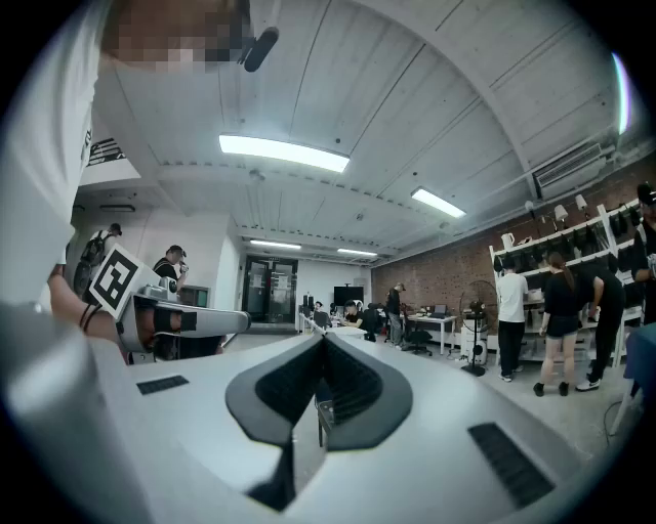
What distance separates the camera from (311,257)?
5206 mm

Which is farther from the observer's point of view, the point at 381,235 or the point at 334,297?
the point at 334,297

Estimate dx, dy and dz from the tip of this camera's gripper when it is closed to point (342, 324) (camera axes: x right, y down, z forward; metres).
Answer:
(0.288, 1.152, 2.661)

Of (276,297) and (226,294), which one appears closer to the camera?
(226,294)

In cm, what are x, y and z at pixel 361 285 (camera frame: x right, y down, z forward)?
(126.3, 93.0, 574.9)

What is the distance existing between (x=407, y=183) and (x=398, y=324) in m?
3.007

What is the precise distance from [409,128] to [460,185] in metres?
1.414

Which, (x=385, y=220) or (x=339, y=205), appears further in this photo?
(x=385, y=220)

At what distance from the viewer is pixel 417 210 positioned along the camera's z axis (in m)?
2.717

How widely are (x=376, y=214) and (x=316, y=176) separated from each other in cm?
150.8

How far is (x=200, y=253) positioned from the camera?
2.398 meters

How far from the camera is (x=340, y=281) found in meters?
5.537

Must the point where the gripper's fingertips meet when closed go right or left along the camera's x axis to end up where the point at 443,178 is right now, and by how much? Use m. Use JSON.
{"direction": "right", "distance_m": 1.703}

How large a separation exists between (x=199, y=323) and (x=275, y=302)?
5.182 metres

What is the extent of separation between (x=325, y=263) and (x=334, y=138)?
433.4 centimetres

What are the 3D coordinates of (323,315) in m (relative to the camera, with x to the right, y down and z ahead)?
(-0.068, 0.865, 2.348)

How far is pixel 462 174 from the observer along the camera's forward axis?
1.654 m

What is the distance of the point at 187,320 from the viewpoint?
0.122 meters

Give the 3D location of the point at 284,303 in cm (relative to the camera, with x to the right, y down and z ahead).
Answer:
(-144.2, 143.7, 498.5)

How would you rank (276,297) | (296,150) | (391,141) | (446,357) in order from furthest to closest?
(276,297) > (446,357) > (391,141) > (296,150)

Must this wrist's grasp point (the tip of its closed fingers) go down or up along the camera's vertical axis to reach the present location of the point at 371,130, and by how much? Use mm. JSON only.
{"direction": "up", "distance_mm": 1416}

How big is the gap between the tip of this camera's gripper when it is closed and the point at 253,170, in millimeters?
1895

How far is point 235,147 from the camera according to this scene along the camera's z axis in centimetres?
107.6

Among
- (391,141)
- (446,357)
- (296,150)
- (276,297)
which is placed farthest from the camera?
(276,297)

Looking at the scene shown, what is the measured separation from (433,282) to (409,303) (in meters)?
1.009

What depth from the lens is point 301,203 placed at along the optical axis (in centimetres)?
265.7

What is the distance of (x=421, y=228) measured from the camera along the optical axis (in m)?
3.382
